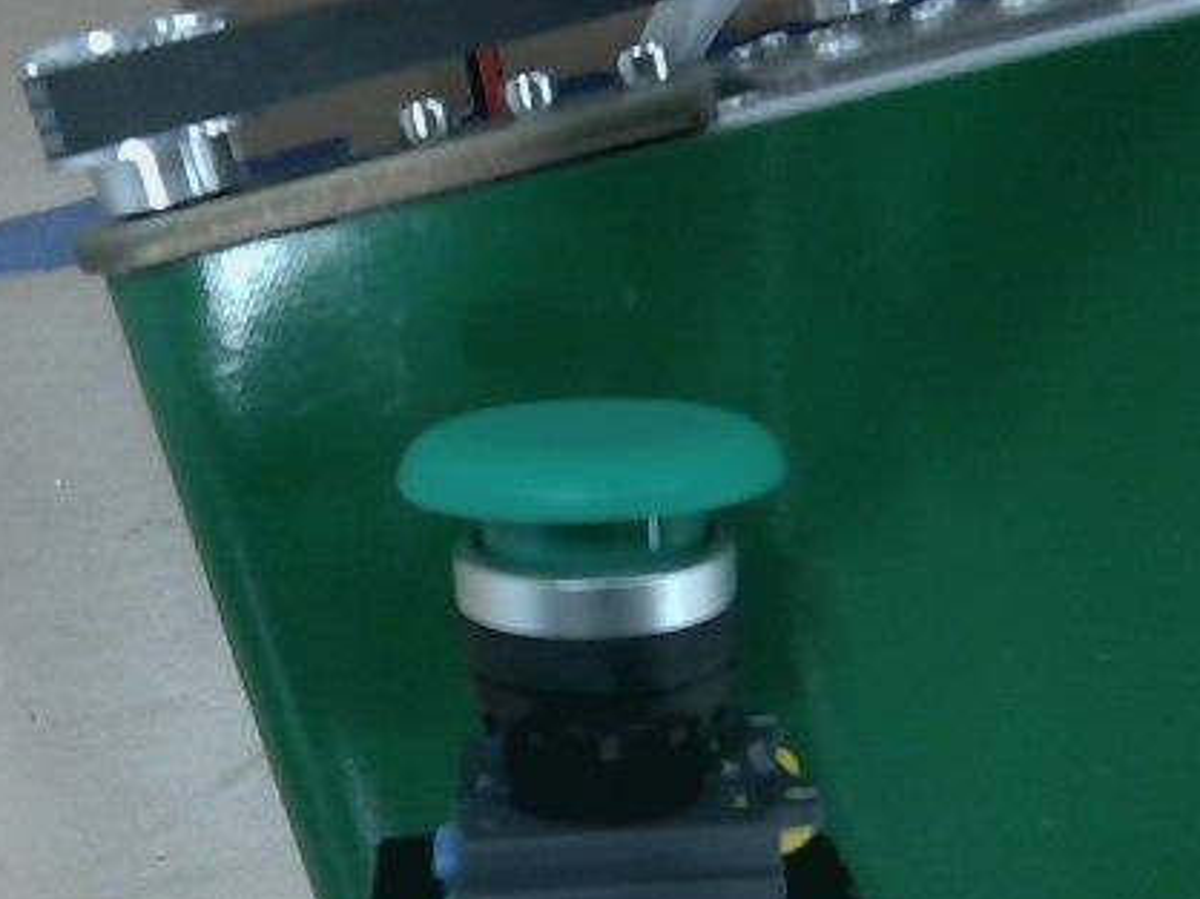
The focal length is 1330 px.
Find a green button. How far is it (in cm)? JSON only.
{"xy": [552, 460], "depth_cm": 12.0}
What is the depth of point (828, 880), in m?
0.142
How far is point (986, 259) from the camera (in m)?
0.171
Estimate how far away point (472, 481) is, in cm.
12.3
